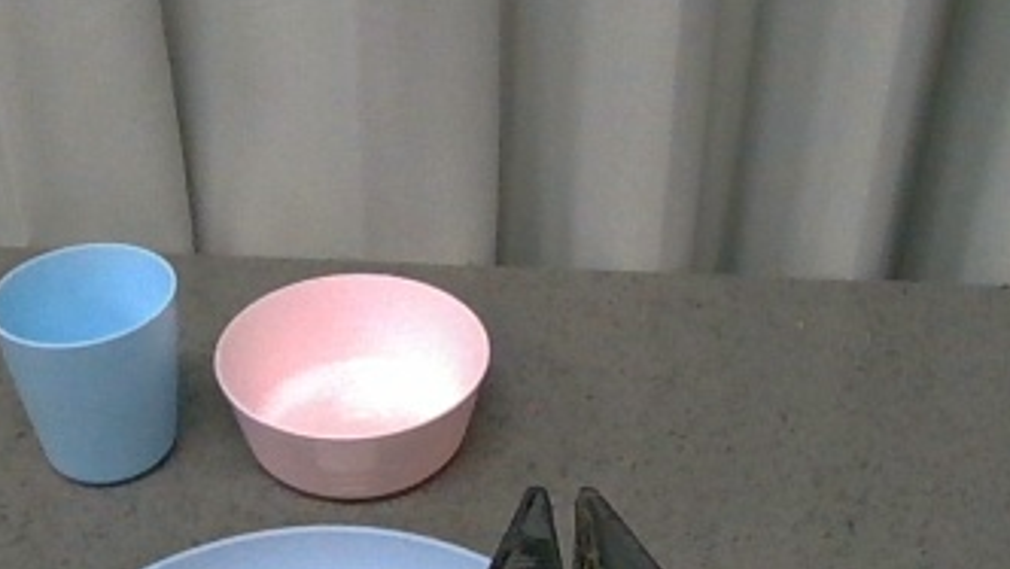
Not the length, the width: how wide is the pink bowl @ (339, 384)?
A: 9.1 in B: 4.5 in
B
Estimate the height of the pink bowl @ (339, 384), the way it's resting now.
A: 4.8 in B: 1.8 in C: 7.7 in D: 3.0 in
B
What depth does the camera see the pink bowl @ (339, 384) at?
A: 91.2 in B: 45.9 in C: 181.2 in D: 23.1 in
D
